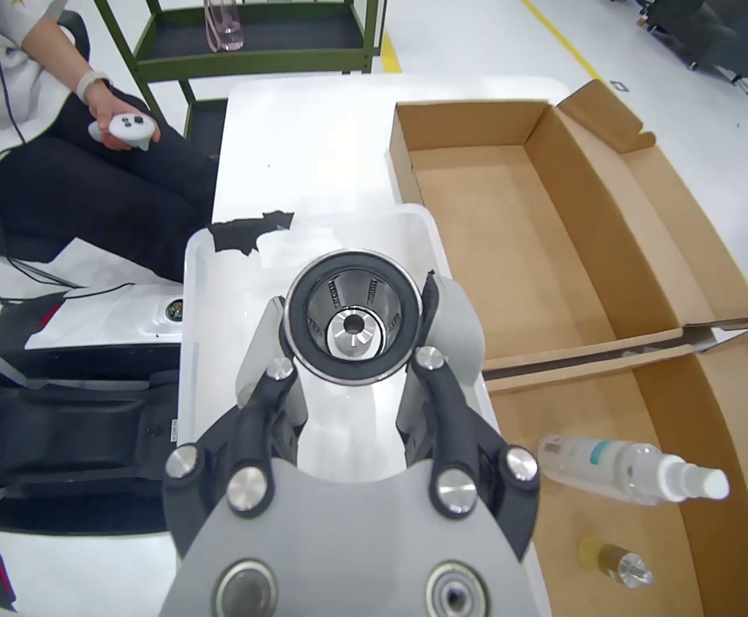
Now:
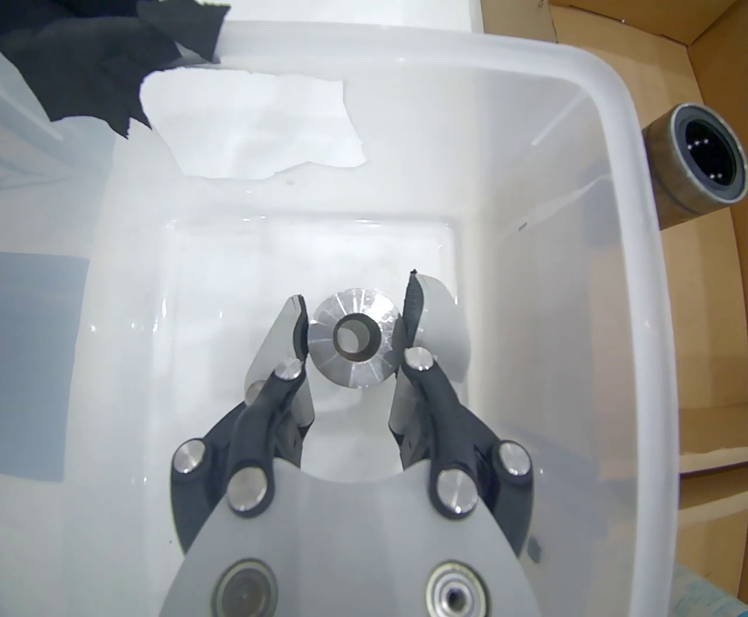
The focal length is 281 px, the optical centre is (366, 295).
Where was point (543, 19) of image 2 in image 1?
[414, 176]
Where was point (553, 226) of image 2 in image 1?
[424, 265]
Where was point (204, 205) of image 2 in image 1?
[265, 284]
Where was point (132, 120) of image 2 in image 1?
[251, 251]
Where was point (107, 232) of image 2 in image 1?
[219, 304]
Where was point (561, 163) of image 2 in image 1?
[420, 241]
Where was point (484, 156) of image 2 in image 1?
[395, 242]
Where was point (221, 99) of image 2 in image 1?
[288, 240]
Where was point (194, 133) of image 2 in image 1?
[274, 252]
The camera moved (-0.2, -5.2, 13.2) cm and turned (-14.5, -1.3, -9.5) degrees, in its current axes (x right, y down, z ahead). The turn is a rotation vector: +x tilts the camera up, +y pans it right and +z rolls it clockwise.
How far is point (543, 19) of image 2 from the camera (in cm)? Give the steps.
Same point in image 1: (414, 176)
Lens distortion: too large to triangulate
Estimated depth ≈ 12.0 cm
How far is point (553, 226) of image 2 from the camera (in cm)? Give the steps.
Same point in image 1: (424, 265)
Lens distortion: small
Without the rotation = (424, 265) rotated by (14.5, 1.3, 9.5) degrees = (445, 201)
Shift in x = 445 - 553 = -108 px
Pixels from centre = 445 - 366 = 79 px
Depth = (focal length * move right - pixels from centre * move ahead) / shift = (281 * (-0.2) - 79 * 13.2) / (-108) = (-56.2 - 1042.8) / (-108) = -1099 / (-108) = 10.2 cm
